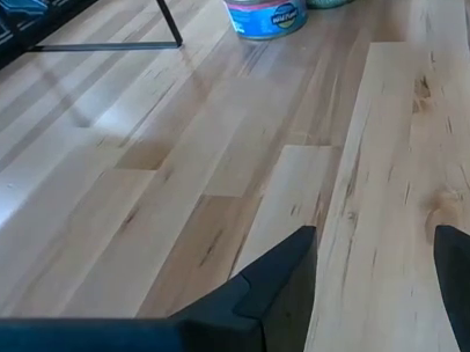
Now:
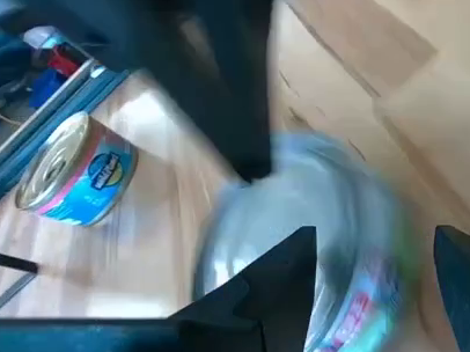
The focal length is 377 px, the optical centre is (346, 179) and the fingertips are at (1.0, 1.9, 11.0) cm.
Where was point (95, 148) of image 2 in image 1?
out of view
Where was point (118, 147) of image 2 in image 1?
[301, 8]
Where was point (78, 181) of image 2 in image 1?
[267, 8]
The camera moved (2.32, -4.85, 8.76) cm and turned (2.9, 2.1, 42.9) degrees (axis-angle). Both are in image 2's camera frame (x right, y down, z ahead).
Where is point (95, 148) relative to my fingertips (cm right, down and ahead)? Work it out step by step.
Match in image 1: out of view, so can't triangulate
Depth by eye ≈ 27.7 cm
Right of the camera ≈ -18.7 cm
Down from the camera ≈ -2.3 cm
Offset = (right, down, depth) − fingertips = (-18.7, -2.3, 27.7) − (1.0, 1.9, 11.0) = (-19.7, -4.2, 16.7) cm
Would the fingertips close on that exact spot? no
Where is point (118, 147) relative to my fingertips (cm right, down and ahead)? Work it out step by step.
Match in image 1: (301, 8)
Lens distortion: small
Without the rotation = (301, 8) rotated by (-2.9, -2.1, -42.9) degrees = (192, 107)
Disparity in x = 192 − 118 = 74 px
Pixels from centre = 192 − 346 = -154 px
Depth = (focal length × move right − pixels from centre × move ahead) / disparity = (377 × 2.32 − (-154) × 8.76) / 74 = (874.64 − (-1349.04)) / 74 = 2223.68 / 74 = 30.0 cm
Right of the camera ≈ -18.3 cm
Down from the camera ≈ -2.6 cm
Offset = (right, down, depth) − fingertips = (-18.3, -2.6, 30.0) − (1.0, 1.9, 11.0) = (-19.3, -4.5, 19.0) cm
Would the fingertips close on that exact spot? no
